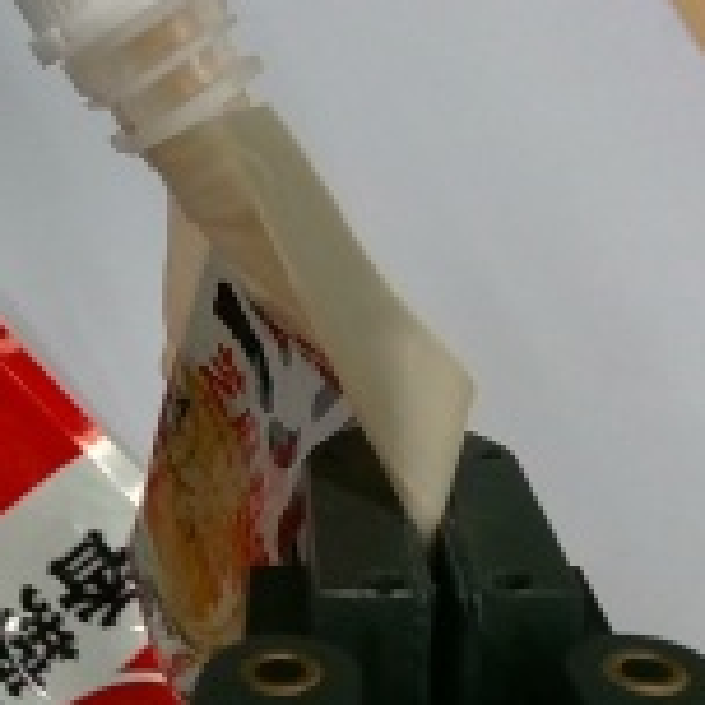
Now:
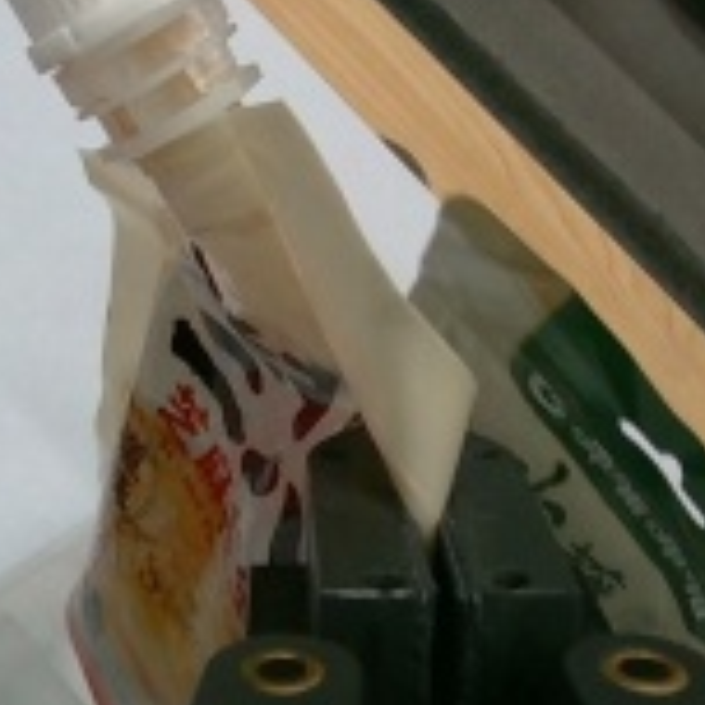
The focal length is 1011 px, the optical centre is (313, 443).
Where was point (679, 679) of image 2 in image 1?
on the gripper
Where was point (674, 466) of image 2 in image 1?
out of view
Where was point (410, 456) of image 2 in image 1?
moved
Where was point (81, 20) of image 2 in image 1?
moved
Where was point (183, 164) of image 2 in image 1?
moved
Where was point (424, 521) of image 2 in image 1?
on the gripper
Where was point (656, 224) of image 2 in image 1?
out of view
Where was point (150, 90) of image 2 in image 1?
moved
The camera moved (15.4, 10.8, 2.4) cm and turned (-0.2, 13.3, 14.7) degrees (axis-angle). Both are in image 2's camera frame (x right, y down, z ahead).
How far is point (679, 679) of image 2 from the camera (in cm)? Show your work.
Match in image 1: it moves with the camera, so can't triangulate
Depth ~ 7.1 cm
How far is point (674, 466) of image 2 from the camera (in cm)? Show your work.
Match in image 1: out of view, so can't triangulate
Depth ~ 18.1 cm
